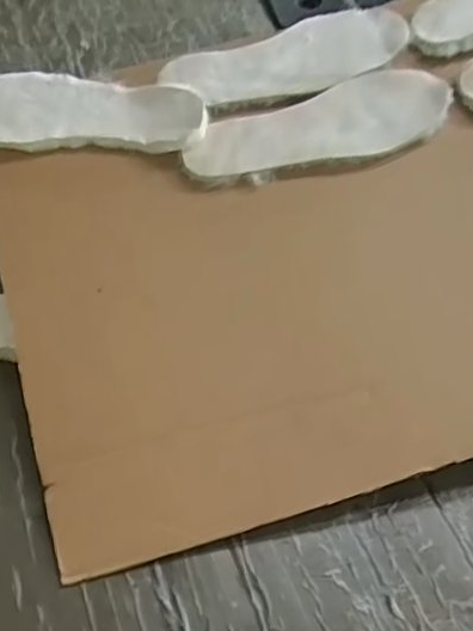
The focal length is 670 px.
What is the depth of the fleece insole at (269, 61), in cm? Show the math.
Edges: (158, 83), (395, 12)
Actual span ≈ 26.2 cm
Span in the image = √((395 - 158)² + (83 - 12)²) = 247 px
Distance from the camera = focal length · actual span / span in the image = 670 · 26.2 / 247 = 71.1 cm
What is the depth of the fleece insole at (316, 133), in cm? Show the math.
Edges: (188, 174), (453, 90)
Actual span ≈ 28.0 cm
Span in the image = √((453 - 188)² + (174 - 90)²) = 278 px
Distance from the camera = focal length · actual span / span in the image = 670 · 28.0 / 278 = 67.5 cm
